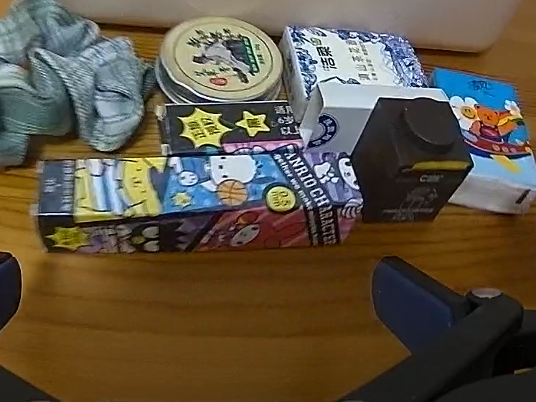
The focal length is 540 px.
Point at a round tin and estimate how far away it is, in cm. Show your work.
Location: (220, 58)
Edge pixels: (158, 60), (282, 58)
Apparent span = √((282 − 158)² + (60 − 58)²) = 124 px
Physical span ≈ 5.3 cm
Depth = focal length × physical span ÷ apparent span = 540 × 5.3 ÷ 124 = 23.1 cm
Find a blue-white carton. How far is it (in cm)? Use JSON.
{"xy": [349, 65], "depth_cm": 22.4}
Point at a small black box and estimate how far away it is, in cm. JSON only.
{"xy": [410, 162], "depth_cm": 17.2}
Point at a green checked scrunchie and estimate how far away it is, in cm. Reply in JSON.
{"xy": [41, 87], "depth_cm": 18.6}
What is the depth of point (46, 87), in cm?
18.5
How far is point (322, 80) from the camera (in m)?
0.217
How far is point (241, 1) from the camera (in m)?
0.238
